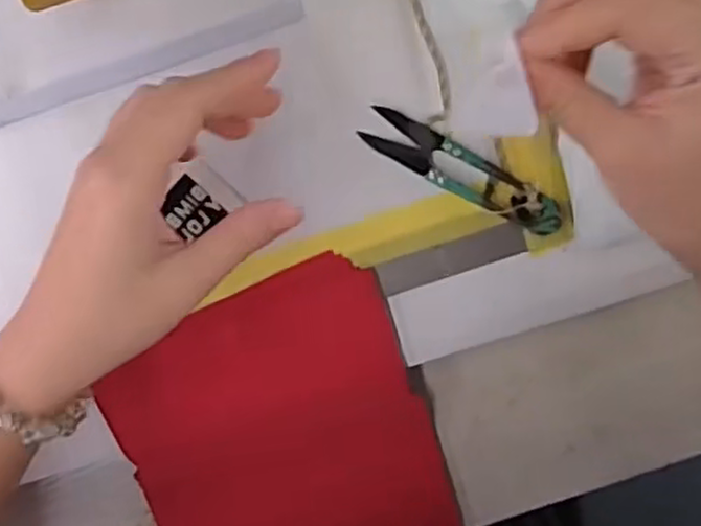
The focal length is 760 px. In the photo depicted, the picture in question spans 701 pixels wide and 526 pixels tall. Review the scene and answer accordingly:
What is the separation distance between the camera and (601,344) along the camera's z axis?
0.428 m

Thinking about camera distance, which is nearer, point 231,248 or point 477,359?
point 231,248

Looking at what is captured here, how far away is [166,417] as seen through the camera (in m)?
0.381

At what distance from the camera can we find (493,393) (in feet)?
1.400

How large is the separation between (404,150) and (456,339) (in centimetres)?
10.3

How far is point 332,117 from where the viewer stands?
37.9 cm

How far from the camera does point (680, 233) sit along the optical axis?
0.989ft

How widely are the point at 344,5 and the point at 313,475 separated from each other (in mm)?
236

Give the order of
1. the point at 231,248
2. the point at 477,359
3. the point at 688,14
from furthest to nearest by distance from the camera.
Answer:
1. the point at 477,359
2. the point at 231,248
3. the point at 688,14

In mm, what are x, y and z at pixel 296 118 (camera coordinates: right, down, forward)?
(-27, -70, 376)

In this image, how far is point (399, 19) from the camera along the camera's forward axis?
0.377 metres

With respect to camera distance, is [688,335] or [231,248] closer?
[231,248]

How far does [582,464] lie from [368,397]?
137mm

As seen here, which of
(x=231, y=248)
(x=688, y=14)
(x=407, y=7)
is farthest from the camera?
(x=407, y=7)

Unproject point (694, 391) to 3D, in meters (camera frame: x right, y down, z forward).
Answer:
(0.192, 0.073, 0.442)

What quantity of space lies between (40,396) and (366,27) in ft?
0.747

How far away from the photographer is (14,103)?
0.360m

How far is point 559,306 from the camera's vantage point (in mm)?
412

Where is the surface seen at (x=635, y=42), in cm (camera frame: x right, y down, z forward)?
(9.2, -7.1, 26.0)

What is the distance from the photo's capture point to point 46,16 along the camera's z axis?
1.169 feet

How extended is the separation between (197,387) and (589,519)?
349 mm

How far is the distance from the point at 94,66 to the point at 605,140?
235 mm
